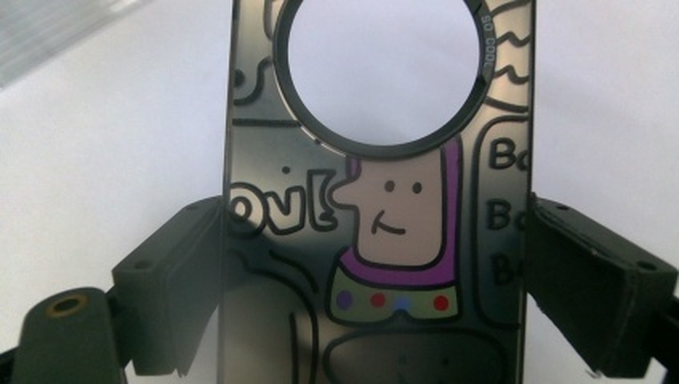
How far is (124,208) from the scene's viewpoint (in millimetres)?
171

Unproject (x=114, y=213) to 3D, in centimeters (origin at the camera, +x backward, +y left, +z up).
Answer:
(-17.1, 11.1, -1.0)

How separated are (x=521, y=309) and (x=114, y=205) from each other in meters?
0.18

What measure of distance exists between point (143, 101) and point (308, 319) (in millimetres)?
176

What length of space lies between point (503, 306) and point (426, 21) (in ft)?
0.59

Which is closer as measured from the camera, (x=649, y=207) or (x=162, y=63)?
(x=649, y=207)

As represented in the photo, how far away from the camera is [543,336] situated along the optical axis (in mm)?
136

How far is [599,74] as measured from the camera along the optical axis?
0.18 metres

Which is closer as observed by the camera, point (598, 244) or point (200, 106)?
point (598, 244)

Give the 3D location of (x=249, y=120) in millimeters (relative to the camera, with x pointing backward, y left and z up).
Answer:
(-79, 20, 16)

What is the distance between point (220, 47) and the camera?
0.21 meters

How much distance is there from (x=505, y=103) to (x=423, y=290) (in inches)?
1.81

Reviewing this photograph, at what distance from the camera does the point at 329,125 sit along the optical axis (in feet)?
0.60

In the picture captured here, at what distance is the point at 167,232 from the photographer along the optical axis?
0.07 meters

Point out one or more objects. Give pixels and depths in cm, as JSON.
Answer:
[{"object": "card", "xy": [377, 200], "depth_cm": 7.7}]

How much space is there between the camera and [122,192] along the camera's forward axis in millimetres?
175

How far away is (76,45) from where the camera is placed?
21.7cm

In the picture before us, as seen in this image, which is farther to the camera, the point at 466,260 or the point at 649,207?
the point at 649,207
